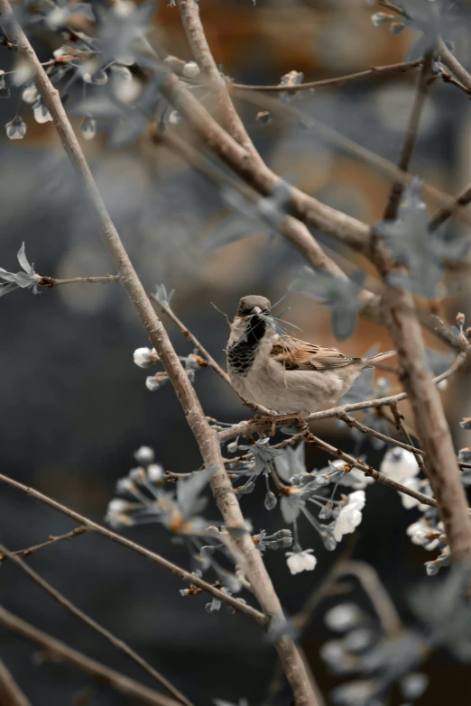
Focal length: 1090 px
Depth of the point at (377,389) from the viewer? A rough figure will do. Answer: 78 cm
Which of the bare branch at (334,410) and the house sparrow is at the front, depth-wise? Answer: the bare branch
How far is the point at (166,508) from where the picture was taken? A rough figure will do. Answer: 49 cm
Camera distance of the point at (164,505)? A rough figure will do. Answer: 49 cm
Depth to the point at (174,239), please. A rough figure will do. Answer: 55 cm
